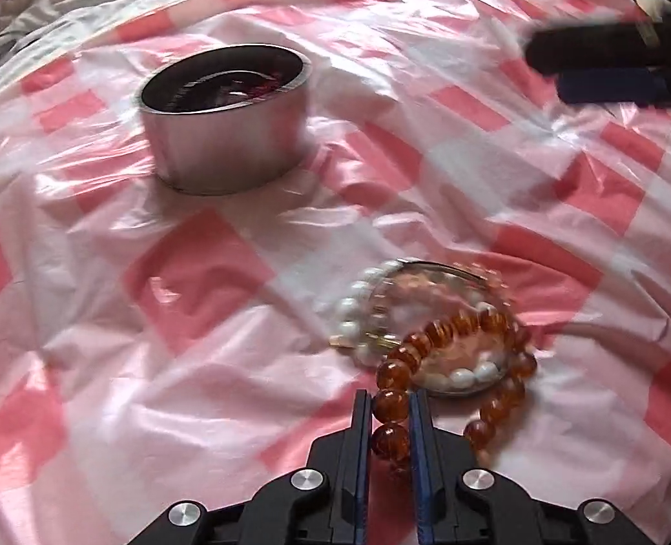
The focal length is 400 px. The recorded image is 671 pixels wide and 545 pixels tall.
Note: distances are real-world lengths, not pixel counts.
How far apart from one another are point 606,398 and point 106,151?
0.303 meters

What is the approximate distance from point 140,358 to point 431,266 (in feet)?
0.428

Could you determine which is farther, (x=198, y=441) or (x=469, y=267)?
(x=469, y=267)

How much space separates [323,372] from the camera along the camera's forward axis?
0.147m

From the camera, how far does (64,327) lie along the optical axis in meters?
0.155

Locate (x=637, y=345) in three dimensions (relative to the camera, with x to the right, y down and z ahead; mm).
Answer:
(137, 31, 141)

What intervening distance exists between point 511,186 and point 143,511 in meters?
0.220

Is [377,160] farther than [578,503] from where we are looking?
Yes

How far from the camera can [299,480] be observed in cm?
7.6

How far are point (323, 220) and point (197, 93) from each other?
0.121 metres

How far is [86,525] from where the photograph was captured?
0.097 m

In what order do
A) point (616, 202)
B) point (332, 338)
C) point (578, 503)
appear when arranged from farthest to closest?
point (616, 202)
point (332, 338)
point (578, 503)

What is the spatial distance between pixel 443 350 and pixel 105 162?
0.218 meters

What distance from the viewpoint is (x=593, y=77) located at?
0.152m

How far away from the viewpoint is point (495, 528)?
58 millimetres

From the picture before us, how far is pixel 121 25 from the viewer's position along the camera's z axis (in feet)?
1.030

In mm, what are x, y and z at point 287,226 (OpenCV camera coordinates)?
(-23, -21, 186)

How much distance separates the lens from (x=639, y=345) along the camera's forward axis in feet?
0.461

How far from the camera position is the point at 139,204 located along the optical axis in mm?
191

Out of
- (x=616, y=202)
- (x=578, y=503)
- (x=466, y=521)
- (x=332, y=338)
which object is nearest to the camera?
(x=466, y=521)

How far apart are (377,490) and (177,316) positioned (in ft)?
0.345

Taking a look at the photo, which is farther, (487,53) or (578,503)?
(487,53)

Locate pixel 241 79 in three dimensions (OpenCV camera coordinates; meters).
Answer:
(-0.062, -0.122, 0.227)
